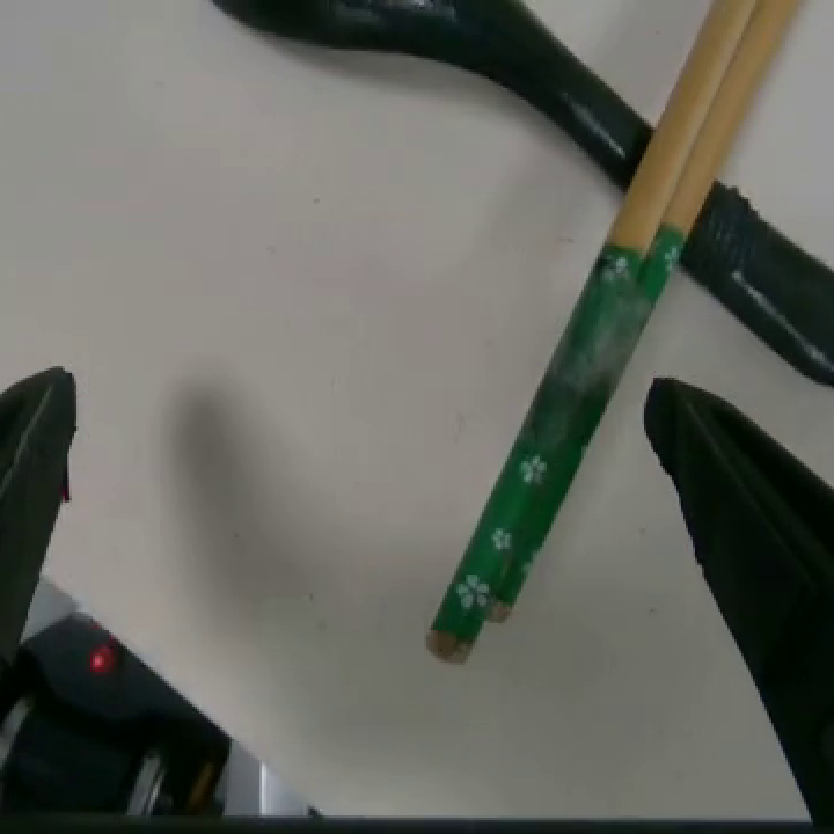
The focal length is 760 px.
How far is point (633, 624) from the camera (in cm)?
15.7
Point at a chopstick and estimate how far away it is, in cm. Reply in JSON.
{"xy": [608, 316], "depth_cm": 13.5}
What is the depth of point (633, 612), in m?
0.157
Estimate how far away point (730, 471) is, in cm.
9.9
